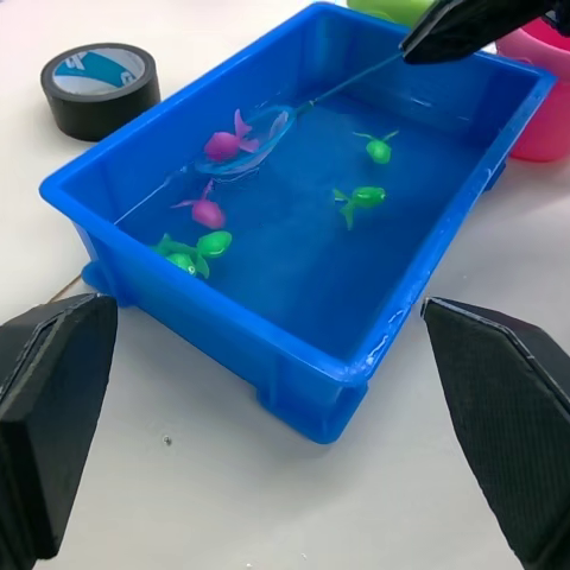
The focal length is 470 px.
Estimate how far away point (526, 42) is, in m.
0.30
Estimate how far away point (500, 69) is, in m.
0.30
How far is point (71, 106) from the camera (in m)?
0.34
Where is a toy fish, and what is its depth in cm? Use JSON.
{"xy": [368, 196], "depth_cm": 30.2}
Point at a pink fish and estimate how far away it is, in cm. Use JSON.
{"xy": [223, 145], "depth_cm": 30.5}
